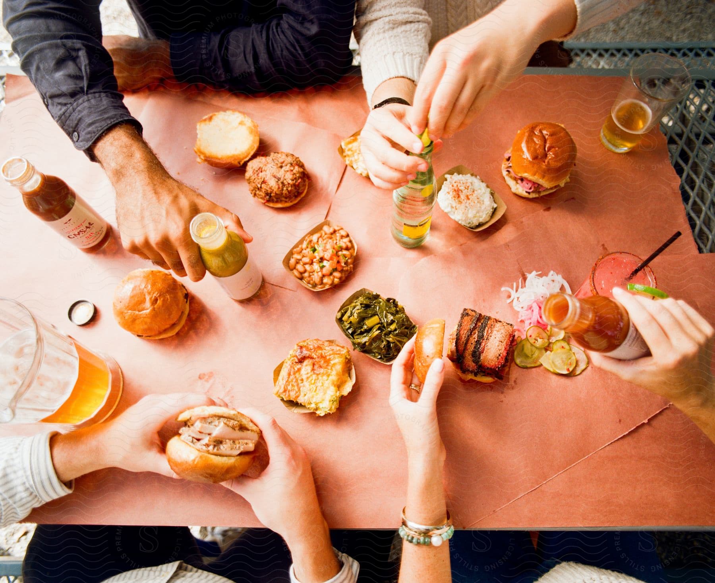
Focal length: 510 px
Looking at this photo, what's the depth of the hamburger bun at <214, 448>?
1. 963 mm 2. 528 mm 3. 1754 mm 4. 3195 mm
2

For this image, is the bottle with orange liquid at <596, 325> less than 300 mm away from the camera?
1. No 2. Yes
1

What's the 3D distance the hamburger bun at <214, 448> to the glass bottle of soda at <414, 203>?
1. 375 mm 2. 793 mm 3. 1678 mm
1

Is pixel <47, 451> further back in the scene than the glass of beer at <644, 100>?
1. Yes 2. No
2

